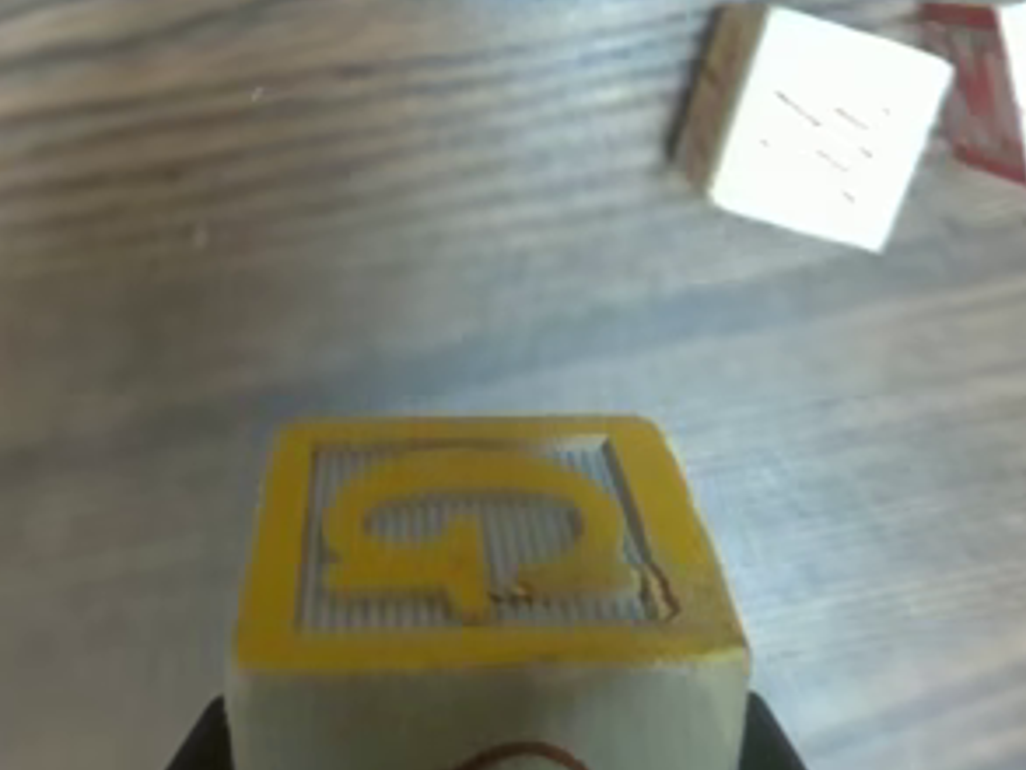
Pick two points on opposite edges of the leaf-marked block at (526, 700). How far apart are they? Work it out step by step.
Real span ≈ 3.4 cm
Edge pixels: (229, 700), (744, 700)
Span in pixels = 744 - 229 = 515 px
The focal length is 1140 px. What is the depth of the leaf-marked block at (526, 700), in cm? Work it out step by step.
Depth = focal length × real span / span in pixels = 1140 × 3.4 / 515 = 7.5 cm
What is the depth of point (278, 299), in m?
0.21
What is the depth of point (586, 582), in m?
0.08
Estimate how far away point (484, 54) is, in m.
0.20
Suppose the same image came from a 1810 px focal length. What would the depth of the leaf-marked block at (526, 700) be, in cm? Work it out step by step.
Depth = focal length × real span / span in pixels = 1810 × 3.4 / 515 = 11.9 cm
